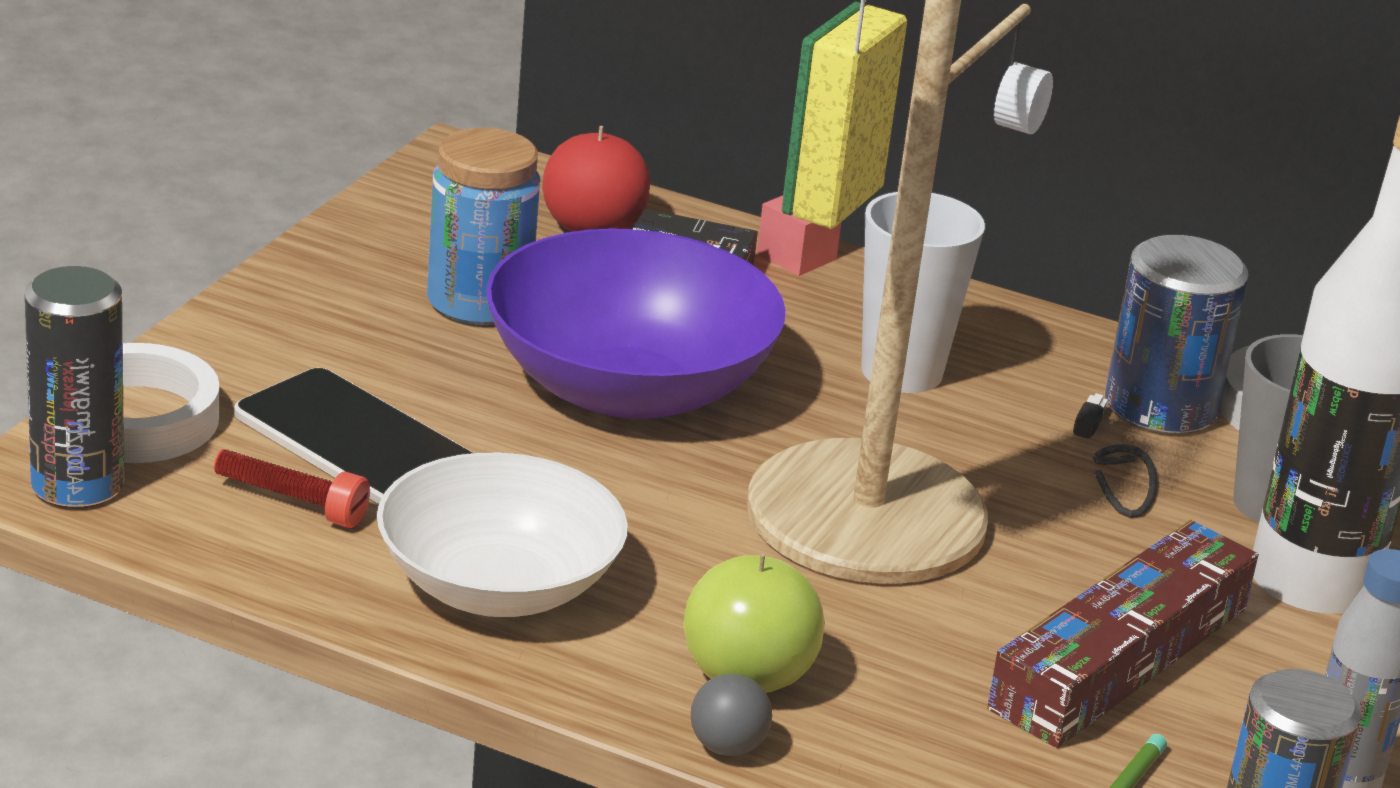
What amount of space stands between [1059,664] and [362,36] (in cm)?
303.2

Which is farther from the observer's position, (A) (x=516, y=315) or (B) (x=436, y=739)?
(B) (x=436, y=739)

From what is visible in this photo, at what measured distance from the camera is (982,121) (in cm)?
207.5

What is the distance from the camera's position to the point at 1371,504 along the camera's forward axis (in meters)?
1.600

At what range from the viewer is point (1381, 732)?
4.793ft

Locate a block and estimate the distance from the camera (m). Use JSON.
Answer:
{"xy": [795, 240], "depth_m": 1.926}

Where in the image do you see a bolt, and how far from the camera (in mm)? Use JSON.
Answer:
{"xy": [333, 495], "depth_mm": 1601}

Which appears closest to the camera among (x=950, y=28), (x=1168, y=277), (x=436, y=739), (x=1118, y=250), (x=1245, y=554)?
(x=950, y=28)

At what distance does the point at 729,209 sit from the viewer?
6.600 feet

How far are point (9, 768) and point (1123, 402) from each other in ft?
4.636

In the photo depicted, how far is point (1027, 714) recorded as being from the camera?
4.941ft

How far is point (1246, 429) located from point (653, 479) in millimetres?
360

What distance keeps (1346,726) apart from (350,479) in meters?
0.590

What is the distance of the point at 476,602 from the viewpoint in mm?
1516

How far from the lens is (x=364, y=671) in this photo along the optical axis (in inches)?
59.69

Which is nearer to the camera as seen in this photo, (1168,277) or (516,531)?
(516,531)

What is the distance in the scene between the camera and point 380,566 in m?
1.587

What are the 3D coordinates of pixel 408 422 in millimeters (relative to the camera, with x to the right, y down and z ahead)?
(-178, 17, 1707)

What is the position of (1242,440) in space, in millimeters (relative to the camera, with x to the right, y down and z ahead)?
(330, 28, 1704)
